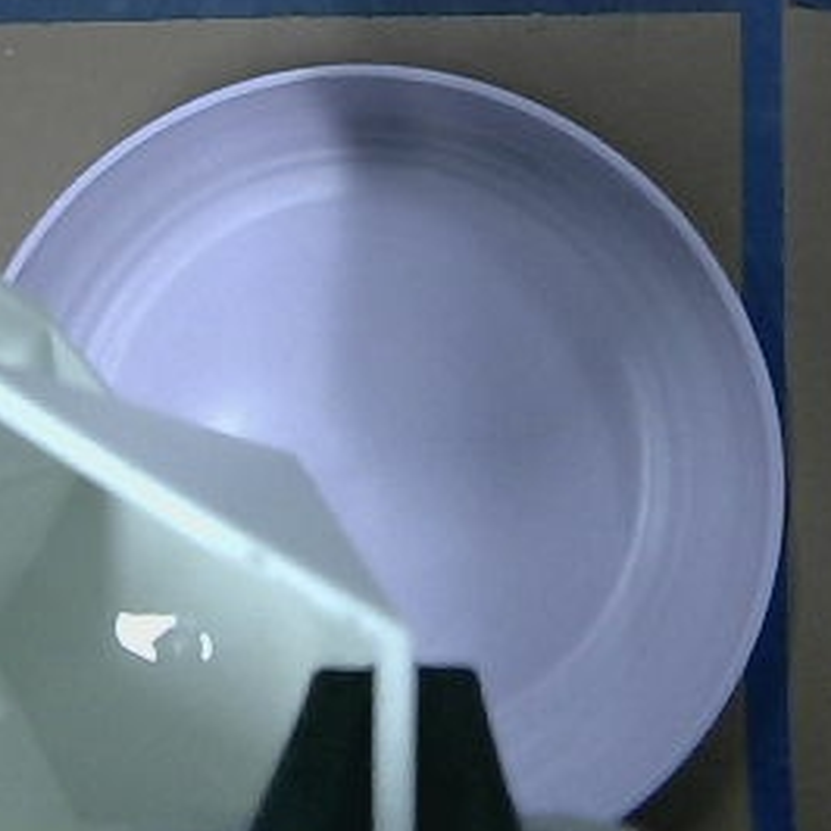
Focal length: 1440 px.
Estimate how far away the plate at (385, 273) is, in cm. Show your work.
Actual size ≈ 18.2 cm
Opposite edges: (201, 99), (744, 656)
Size in pixels = √((744 - 201)² + (656 - 99)²) = 778 px
Distance = focal length · actual size / size in pixels = 1440 · 18.2 / 778 = 33.7 cm
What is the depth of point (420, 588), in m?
0.361
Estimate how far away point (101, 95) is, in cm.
38.5
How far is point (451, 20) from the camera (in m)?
0.373
